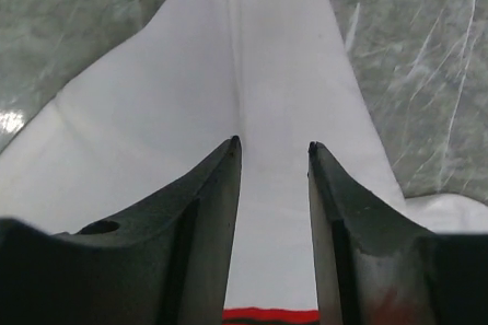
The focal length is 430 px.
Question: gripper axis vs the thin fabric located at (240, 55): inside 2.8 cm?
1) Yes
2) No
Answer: 2)

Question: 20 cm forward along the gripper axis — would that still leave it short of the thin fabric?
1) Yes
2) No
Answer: 2)

